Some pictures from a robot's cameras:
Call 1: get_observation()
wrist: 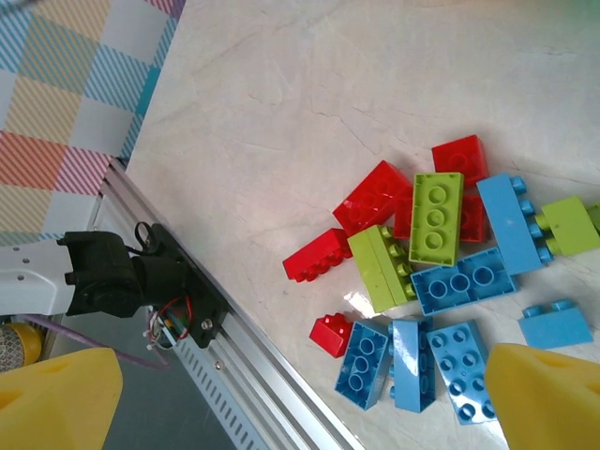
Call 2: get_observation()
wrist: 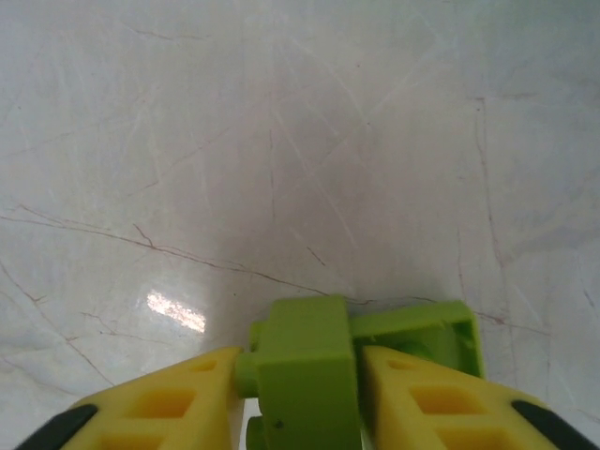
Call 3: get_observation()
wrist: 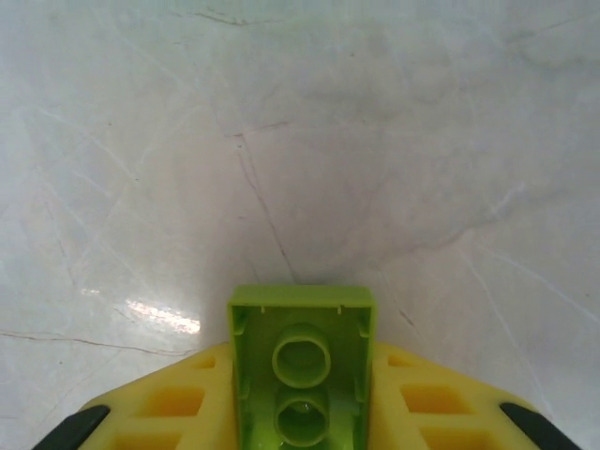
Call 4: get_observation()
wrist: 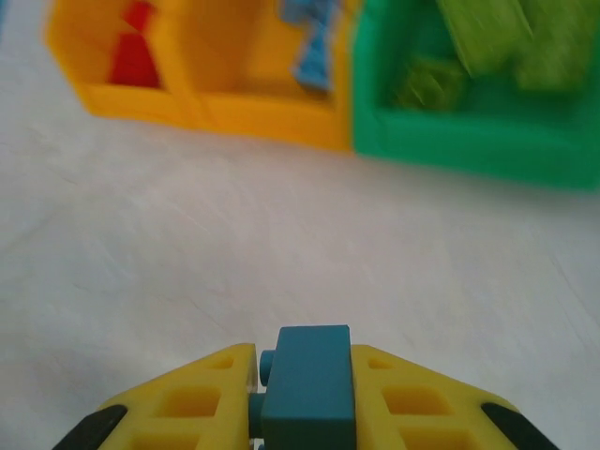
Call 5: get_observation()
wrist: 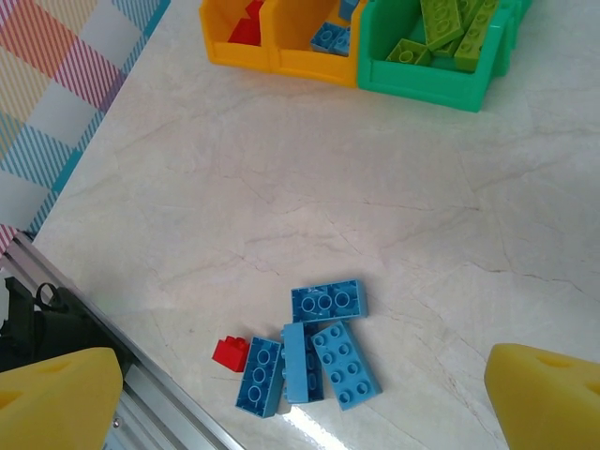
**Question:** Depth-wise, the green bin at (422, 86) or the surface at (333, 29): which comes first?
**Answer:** The green bin at (422, 86).

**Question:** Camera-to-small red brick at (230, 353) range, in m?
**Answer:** 0.338 metres.

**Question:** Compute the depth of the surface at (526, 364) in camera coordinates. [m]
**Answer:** 0.077 metres.

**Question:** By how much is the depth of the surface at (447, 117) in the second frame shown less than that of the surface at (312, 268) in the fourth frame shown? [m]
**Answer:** 0.162 metres.

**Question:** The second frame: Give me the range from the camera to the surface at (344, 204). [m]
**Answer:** 0.095 metres.

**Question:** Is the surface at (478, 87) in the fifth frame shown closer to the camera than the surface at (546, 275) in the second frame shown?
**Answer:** No.

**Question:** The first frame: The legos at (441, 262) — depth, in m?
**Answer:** 0.258 metres.

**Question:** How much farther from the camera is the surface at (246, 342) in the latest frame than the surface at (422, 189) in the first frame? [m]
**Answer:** 0.100 metres.

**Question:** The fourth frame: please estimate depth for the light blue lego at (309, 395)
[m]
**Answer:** 0.075 metres.

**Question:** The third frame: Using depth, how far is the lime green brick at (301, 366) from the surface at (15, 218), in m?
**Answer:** 0.080 metres.

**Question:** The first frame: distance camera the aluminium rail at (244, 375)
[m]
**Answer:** 0.411 metres.

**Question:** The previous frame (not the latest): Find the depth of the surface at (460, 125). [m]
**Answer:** 0.180 metres.

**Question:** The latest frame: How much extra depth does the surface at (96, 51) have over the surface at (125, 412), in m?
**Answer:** 0.253 metres.

